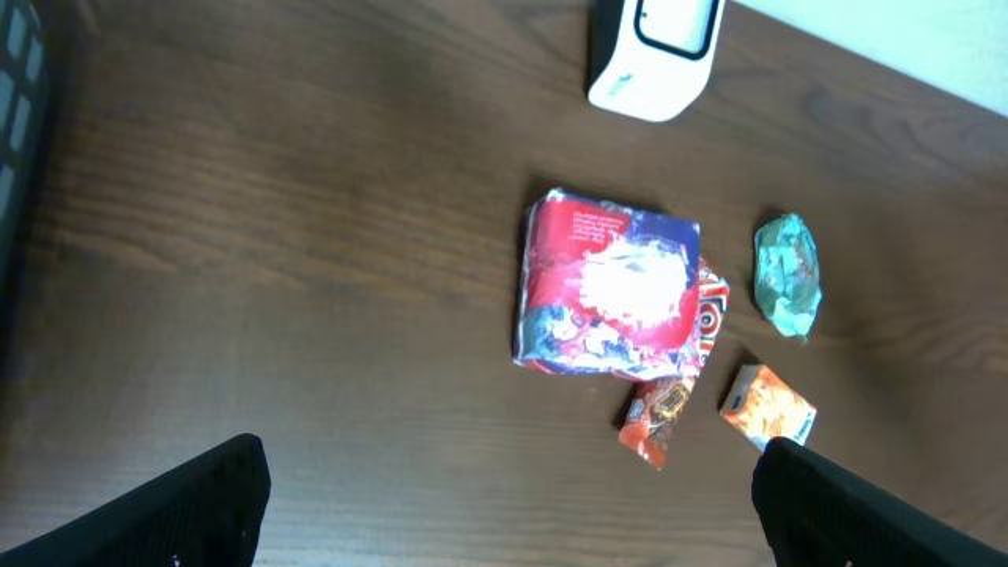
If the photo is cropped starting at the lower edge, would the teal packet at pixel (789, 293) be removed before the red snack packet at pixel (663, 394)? No.
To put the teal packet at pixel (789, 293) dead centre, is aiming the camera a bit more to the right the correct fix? Yes.
